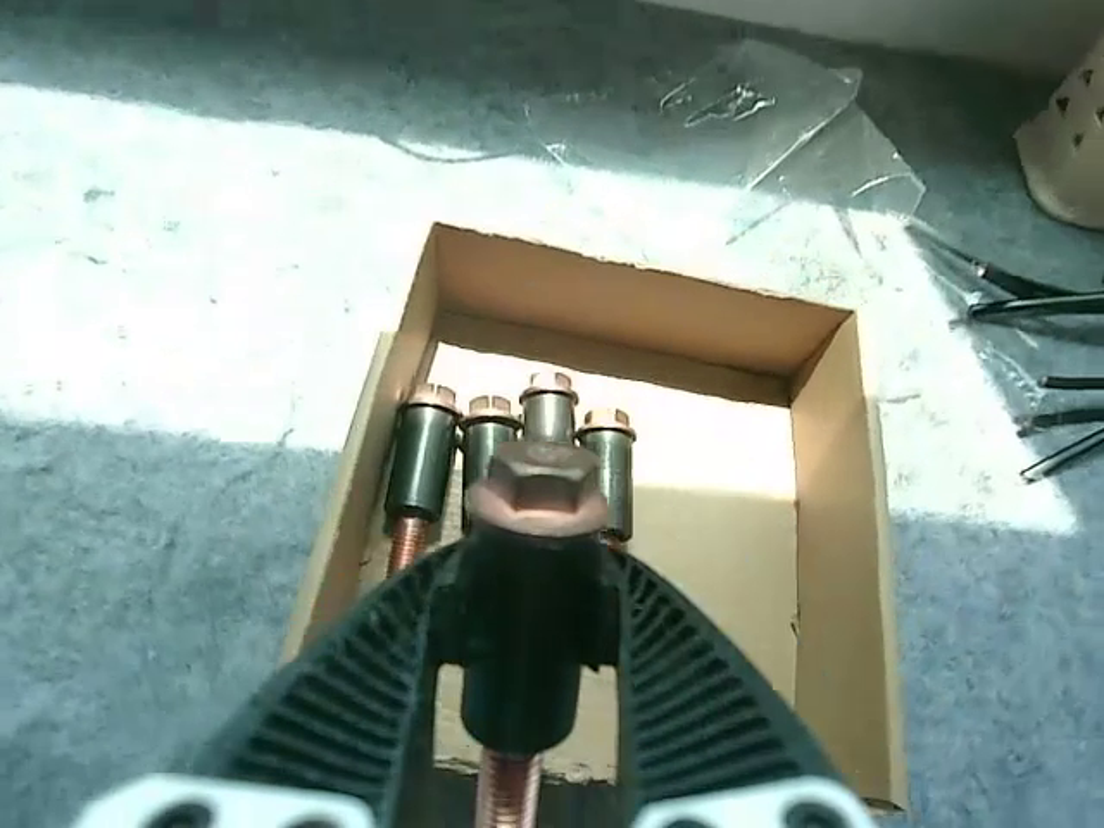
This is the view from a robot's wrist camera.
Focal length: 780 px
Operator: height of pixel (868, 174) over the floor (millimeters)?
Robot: about 26 millimetres
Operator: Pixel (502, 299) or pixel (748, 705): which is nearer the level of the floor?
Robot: pixel (502, 299)
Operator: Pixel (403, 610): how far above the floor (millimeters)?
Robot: about 133 millimetres
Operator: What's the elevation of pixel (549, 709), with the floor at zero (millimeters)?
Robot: about 116 millimetres
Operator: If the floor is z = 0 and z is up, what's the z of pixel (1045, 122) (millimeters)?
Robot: about 20 millimetres
